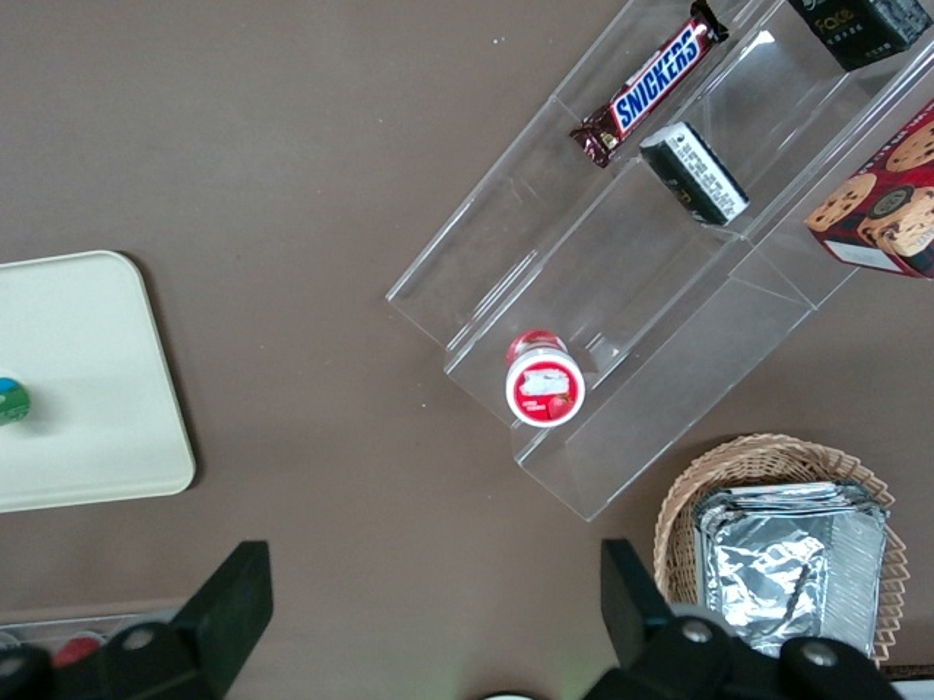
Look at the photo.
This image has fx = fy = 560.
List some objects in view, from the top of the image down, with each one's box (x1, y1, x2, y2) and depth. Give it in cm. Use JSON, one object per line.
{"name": "clear plastic tray", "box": [388, 0, 934, 519], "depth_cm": 39.8}
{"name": "snickers candy bar", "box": [569, 1, 728, 168], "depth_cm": 46.5}
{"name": "red cookie box", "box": [806, 101, 934, 279], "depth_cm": 31.0}
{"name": "white rectangular tray", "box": [0, 251, 194, 512], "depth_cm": 59.9}
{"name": "red and white container", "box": [505, 330, 585, 427], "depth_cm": 39.1}
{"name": "green bottle", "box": [0, 378, 31, 426], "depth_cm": 57.8}
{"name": "wicker basket", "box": [654, 435, 909, 662], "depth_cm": 55.6}
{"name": "silver foil package", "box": [695, 483, 887, 656], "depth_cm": 55.4}
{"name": "clear plastic tray", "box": [0, 605, 178, 655], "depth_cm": 67.3}

